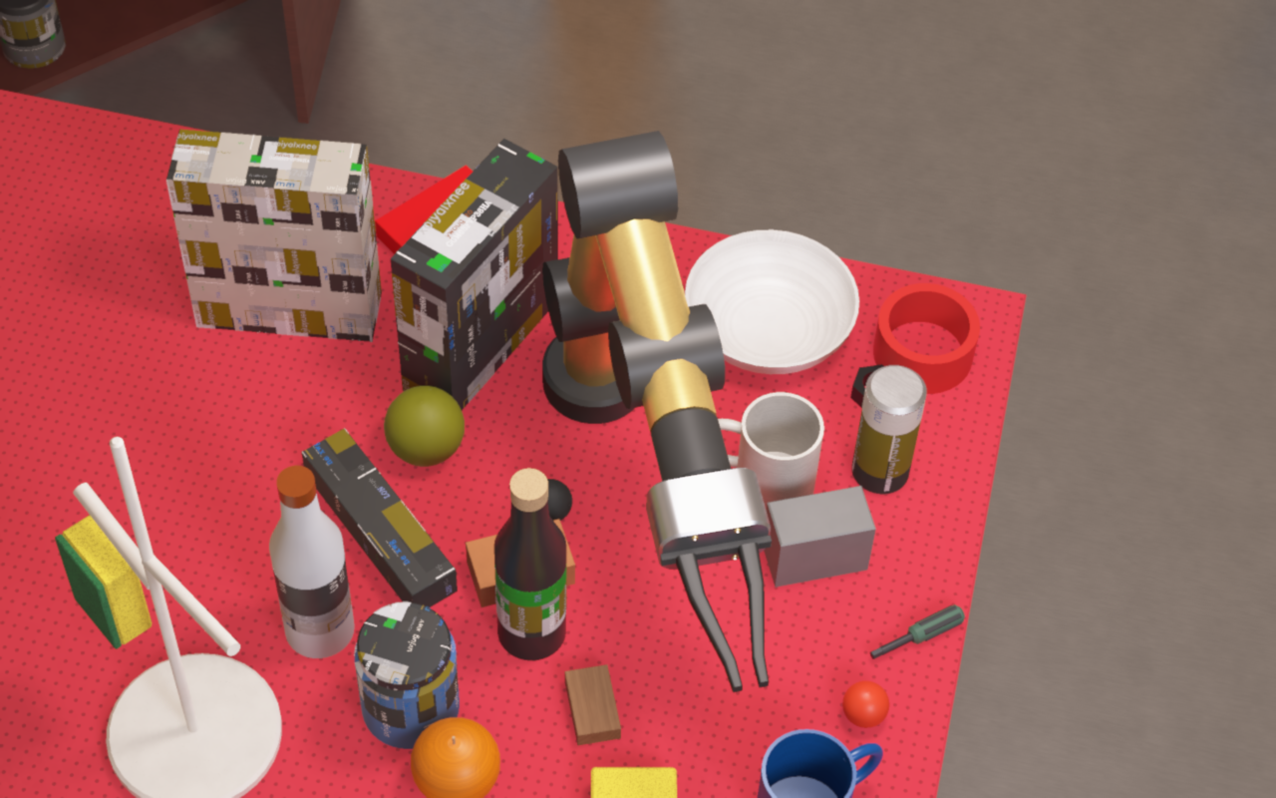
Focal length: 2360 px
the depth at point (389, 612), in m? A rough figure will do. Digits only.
1.9

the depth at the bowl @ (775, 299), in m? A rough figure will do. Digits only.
2.3

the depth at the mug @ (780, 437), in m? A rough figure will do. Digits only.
2.1

